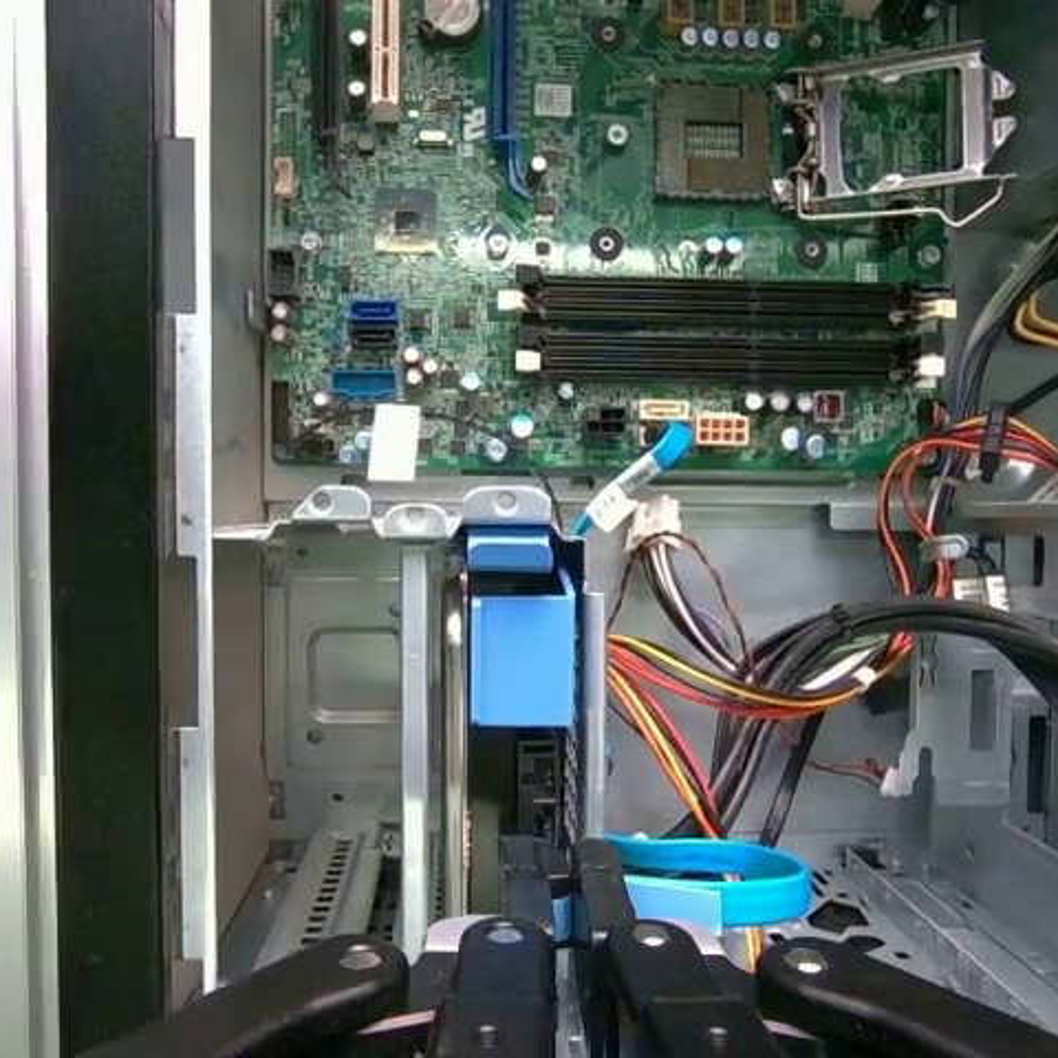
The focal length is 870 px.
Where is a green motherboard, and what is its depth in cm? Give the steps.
Location: (530, 236)
Endpoints: (265, 233), (941, 237)
Size in the image = sqrt((941 - 265)^2 + (237 - 233)^2) = 676 px
Actual size: about 24.4 cm
Distance = focal length * actual size / size in the image = 870 * 24.4 / 676 = 31.4 cm
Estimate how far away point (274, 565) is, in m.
0.325
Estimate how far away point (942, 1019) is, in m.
0.093
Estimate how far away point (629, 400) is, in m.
0.313
